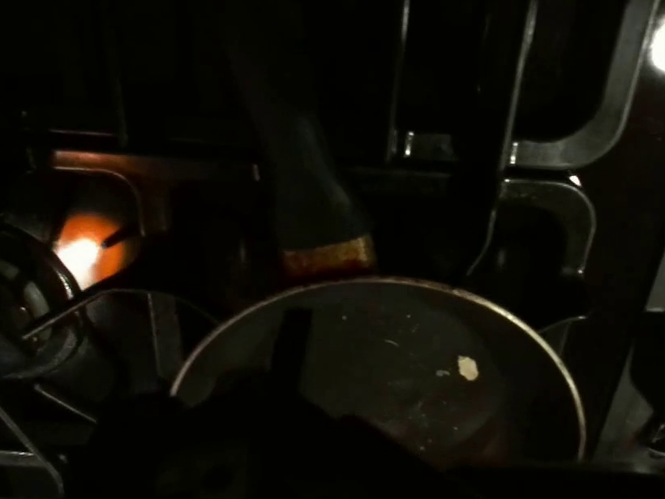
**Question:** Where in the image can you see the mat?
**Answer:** not found

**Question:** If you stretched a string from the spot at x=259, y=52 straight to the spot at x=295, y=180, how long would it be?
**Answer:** approx. 47 mm

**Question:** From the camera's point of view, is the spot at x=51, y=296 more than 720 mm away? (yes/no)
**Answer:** no

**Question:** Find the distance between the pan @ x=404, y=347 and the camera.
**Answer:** approx. 299 mm

